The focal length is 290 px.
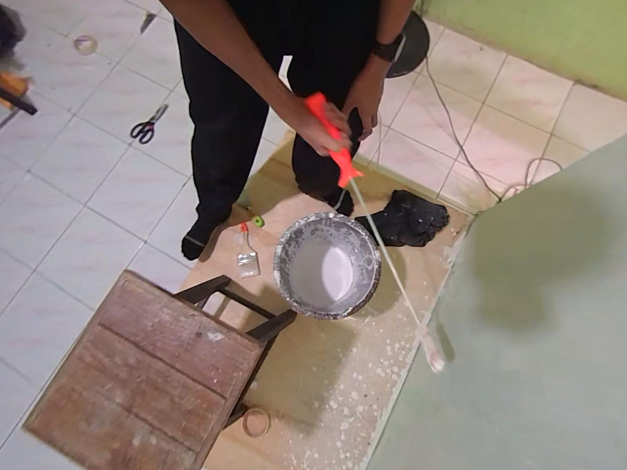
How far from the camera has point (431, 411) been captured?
0.77 metres

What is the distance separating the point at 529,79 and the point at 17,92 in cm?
215.4

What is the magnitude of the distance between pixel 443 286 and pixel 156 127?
131.0 cm

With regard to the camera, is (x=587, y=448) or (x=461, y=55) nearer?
(x=587, y=448)

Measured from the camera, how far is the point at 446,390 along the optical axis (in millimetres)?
754

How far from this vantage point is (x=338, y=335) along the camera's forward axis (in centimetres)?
104.3

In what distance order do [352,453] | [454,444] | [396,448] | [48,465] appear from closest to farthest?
[454,444] → [396,448] → [352,453] → [48,465]

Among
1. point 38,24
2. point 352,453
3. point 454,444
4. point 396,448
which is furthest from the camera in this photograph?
point 38,24

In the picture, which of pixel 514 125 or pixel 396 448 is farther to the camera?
pixel 514 125

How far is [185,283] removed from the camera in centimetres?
104.6

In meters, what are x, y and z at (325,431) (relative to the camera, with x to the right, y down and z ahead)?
(0.039, 0.651, 0.957)

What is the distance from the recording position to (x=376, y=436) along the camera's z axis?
0.95m

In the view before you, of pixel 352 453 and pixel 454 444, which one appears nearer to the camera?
pixel 454 444

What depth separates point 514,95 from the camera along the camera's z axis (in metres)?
1.27

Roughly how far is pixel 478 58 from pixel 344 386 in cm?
146.5

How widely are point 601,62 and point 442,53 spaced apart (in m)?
0.65

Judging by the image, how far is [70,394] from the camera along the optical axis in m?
0.50

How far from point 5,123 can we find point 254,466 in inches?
64.15

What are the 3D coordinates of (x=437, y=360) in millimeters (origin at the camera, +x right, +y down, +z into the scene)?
(269, 272, 628)

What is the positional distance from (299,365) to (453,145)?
1.06 meters

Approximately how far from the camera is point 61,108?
47.04 inches

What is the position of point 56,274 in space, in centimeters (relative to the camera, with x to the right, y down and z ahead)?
(-90.1, 14.0, 101.4)

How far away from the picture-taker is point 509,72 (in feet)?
4.22
